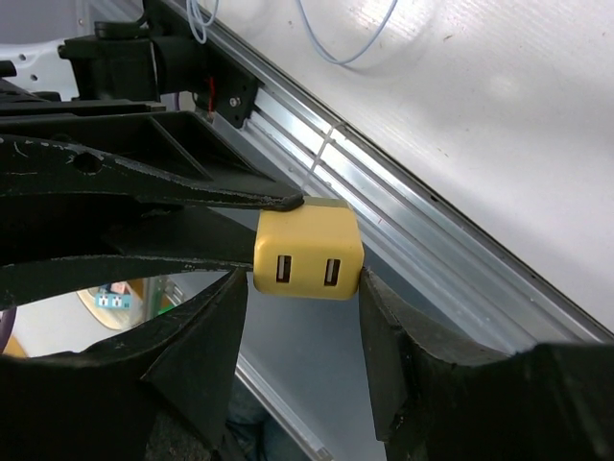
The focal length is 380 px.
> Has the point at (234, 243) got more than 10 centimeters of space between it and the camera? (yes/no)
yes
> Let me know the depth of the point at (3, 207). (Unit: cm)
about 14.3 centimeters
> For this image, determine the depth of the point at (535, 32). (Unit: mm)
about 258 millimeters
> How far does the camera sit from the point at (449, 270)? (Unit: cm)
about 37.5 centimeters
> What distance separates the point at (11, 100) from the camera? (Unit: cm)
about 16.5 centimeters
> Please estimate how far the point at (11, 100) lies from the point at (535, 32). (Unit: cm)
about 31.3 centimeters
